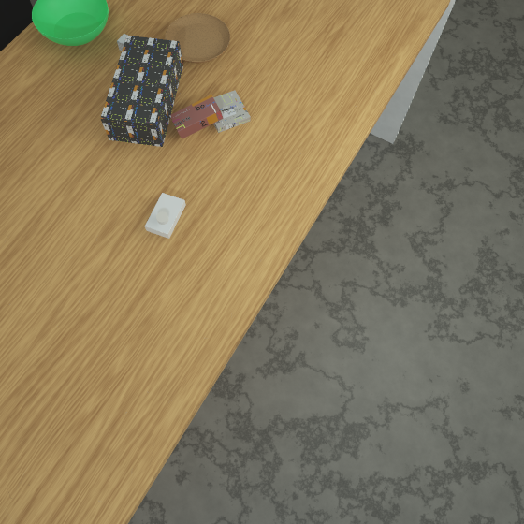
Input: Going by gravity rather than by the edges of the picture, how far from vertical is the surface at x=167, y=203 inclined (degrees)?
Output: 90 deg
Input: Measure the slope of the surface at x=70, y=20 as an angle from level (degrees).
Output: 0 deg
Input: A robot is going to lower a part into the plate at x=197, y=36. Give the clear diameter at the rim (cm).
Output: 15.4 cm
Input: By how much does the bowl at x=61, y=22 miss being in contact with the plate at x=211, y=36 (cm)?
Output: 13.6 cm
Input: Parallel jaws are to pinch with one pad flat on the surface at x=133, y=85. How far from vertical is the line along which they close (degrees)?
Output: 0 deg
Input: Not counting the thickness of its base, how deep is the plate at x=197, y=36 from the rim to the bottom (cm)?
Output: 1.5 cm
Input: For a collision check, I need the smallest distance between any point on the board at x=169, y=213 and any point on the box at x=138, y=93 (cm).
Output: 12.7 cm
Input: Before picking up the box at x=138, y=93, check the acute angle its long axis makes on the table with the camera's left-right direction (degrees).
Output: 82 deg
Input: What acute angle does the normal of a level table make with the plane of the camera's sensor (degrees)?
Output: 67 deg
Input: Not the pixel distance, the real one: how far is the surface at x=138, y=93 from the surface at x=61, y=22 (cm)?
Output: 36.2 cm
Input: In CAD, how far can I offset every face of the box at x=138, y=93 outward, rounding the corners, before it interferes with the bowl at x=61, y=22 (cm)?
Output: 8.5 cm
